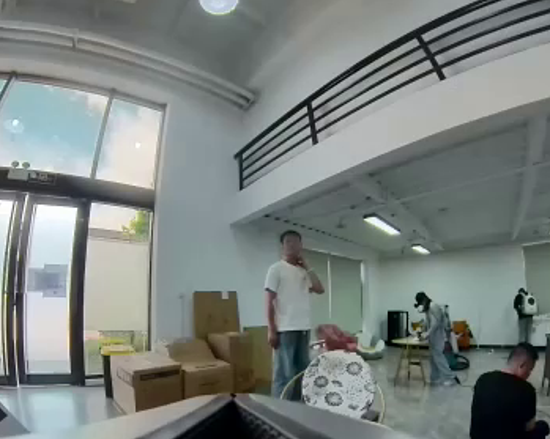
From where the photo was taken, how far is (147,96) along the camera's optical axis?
3483 mm

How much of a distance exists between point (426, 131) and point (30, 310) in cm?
432.8

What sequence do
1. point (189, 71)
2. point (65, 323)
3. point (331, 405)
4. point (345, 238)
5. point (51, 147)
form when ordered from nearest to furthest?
point (331, 405) → point (65, 323) → point (51, 147) → point (189, 71) → point (345, 238)

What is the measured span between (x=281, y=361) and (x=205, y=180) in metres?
2.82

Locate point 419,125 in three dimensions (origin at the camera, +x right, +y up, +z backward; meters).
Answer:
(1.174, 0.799, -1.858)

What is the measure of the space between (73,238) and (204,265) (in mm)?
1776

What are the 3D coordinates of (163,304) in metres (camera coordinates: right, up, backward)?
(-1.400, -1.036, -2.633)

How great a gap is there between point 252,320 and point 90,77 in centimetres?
450.3

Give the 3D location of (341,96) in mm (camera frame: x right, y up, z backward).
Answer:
(783, 1442, -2769)

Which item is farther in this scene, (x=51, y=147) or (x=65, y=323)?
(x=51, y=147)

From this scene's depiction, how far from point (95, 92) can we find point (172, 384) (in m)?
4.16

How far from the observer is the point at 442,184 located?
3010 mm

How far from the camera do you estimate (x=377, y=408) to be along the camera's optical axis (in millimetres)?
2140

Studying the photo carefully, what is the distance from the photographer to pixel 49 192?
224.0 cm

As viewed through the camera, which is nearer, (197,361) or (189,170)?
(197,361)

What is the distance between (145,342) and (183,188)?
2230 mm

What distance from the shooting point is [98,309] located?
227.3cm

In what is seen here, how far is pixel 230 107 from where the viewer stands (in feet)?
14.52

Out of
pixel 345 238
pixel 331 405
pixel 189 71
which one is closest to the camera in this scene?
pixel 331 405

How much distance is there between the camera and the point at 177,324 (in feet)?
8.75

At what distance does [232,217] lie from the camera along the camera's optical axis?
11.755 ft

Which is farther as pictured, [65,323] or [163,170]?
[163,170]

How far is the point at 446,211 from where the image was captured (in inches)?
149.79
